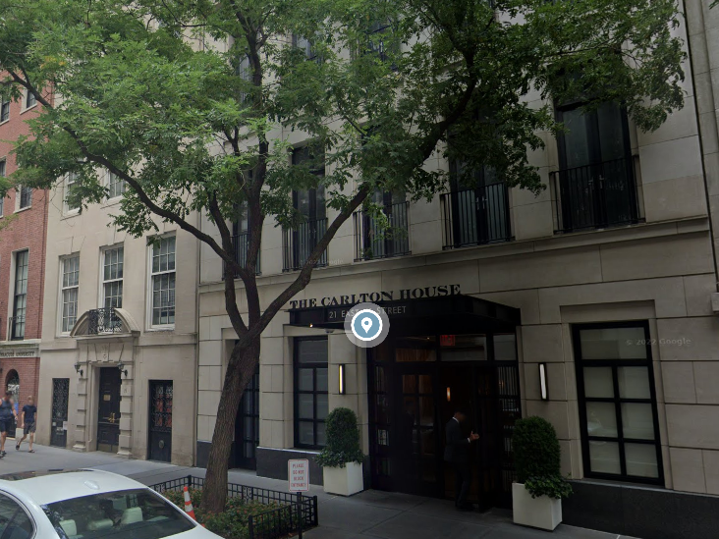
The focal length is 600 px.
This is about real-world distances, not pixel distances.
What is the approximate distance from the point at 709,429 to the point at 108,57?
36.9ft

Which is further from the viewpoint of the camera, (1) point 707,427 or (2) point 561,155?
(2) point 561,155

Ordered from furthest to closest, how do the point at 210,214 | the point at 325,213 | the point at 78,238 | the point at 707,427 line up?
1. the point at 78,238
2. the point at 325,213
3. the point at 210,214
4. the point at 707,427

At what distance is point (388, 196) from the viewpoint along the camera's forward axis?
13596 millimetres

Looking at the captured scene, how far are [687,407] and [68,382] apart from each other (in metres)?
19.0

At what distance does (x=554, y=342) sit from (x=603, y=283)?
51.9 inches

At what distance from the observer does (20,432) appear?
853 inches

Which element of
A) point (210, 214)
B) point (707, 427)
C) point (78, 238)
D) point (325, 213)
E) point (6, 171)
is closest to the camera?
point (707, 427)

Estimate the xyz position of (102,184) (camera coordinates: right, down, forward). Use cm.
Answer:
(-906, -301, 2072)

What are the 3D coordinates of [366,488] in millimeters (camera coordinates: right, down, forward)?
(149, 4688, 12823)

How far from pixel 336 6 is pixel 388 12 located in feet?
3.18

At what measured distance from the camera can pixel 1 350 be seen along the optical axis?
23445 millimetres

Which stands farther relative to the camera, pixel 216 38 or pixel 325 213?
pixel 325 213

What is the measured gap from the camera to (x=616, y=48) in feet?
34.7

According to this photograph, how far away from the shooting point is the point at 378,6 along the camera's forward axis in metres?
10.7

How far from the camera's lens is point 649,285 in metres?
10.00

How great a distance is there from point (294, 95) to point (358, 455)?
7.36 meters

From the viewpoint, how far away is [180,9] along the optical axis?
1164 centimetres

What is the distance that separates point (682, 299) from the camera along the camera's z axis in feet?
31.8

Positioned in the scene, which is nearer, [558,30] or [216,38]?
[558,30]

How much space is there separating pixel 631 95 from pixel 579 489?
6.54m

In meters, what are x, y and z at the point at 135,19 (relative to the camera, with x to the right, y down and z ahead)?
(-4.43, -4.94, 11.62)

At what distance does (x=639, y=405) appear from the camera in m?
10.1
